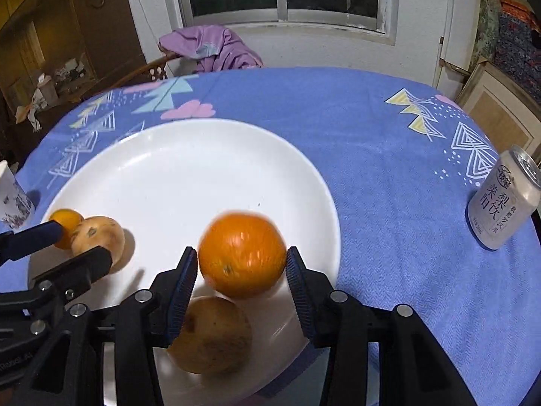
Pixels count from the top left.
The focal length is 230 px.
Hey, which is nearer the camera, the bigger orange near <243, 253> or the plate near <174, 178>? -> The bigger orange is nearer.
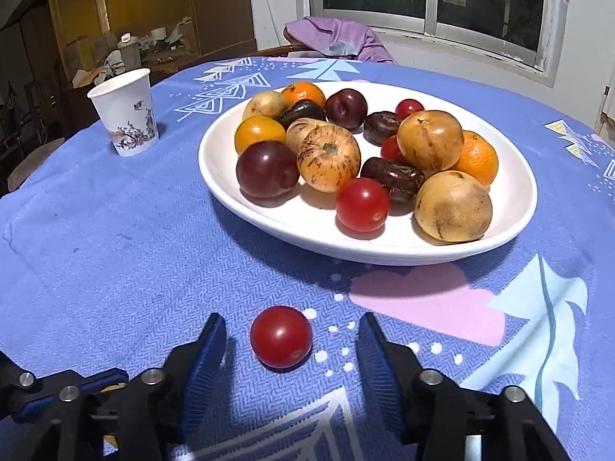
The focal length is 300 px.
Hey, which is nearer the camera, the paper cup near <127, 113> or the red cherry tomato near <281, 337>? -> The red cherry tomato is nearer.
